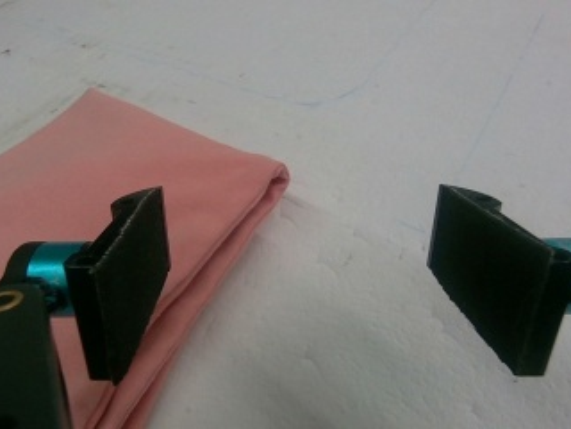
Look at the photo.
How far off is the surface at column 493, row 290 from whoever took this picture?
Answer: 8.1 cm.
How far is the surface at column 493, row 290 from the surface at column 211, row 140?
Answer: 15.6 cm.
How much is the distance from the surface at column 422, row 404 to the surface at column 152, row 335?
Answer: 9.2 cm.
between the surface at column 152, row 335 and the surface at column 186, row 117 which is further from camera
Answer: The surface at column 186, row 117.
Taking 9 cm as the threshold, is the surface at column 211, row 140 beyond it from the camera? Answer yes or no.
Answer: Yes.
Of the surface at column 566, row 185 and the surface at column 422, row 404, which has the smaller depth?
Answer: The surface at column 422, row 404.
